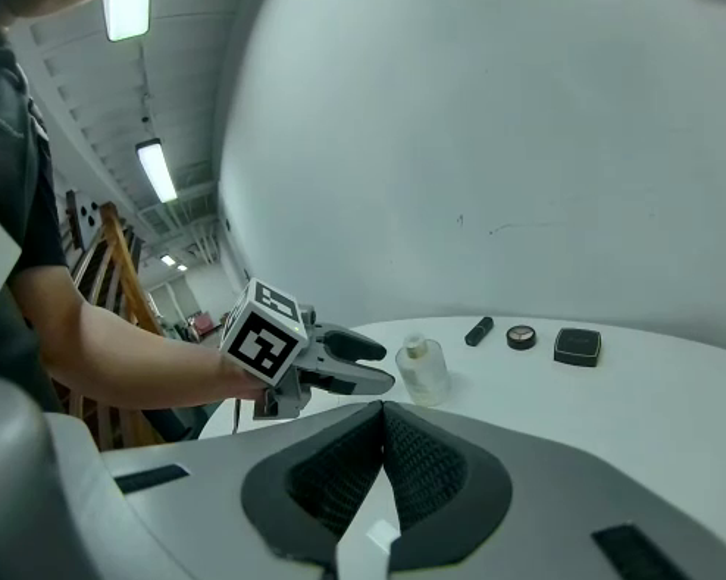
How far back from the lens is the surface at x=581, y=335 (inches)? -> 9.5 in
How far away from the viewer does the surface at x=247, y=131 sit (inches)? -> 41.7 in
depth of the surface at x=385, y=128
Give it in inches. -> 17.5 in
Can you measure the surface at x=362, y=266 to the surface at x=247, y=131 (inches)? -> 43.5 in
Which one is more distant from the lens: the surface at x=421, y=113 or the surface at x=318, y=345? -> the surface at x=421, y=113
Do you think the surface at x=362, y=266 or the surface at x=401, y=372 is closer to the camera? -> the surface at x=401, y=372
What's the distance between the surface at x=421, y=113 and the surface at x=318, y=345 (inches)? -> 18.1 in
